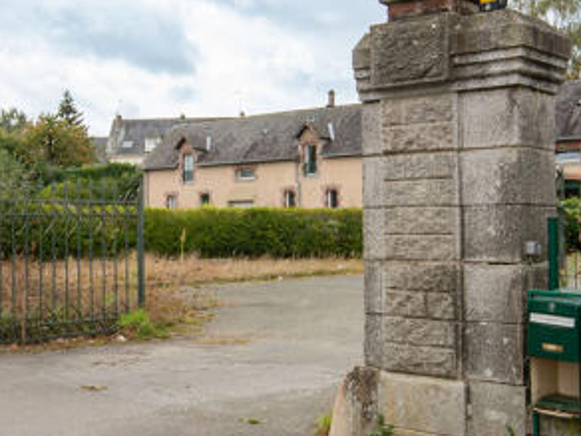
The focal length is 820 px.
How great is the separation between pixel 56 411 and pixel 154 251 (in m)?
19.3

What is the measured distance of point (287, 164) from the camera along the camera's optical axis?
154 feet

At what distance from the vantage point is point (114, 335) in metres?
10.8

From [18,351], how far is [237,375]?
2.84m

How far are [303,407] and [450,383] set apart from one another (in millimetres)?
2107

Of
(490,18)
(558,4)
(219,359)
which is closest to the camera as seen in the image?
(490,18)

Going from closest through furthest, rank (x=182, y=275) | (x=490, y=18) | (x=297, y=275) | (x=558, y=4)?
(x=490, y=18) → (x=182, y=275) → (x=297, y=275) → (x=558, y=4)

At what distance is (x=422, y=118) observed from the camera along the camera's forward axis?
534 cm

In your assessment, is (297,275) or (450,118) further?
(297,275)

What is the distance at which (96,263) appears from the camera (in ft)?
56.0

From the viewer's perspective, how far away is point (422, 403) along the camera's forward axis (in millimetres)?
5366

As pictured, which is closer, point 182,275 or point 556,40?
point 556,40

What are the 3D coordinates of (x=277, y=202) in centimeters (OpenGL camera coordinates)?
(-77, 93, -4722)

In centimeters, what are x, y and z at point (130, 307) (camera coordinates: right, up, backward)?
(-229, -128, -1164)

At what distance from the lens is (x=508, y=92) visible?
5.02 metres

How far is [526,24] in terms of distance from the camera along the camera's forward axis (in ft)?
16.1

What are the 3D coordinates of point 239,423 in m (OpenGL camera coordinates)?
(-0.41, -1.62, -6.57)

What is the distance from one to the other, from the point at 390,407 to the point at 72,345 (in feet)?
18.4

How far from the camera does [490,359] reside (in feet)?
16.8

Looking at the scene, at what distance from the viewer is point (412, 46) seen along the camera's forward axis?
209 inches

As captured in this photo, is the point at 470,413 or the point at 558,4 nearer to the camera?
the point at 470,413

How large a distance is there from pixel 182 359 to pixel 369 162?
15.4ft

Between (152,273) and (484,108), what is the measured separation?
13.0 meters
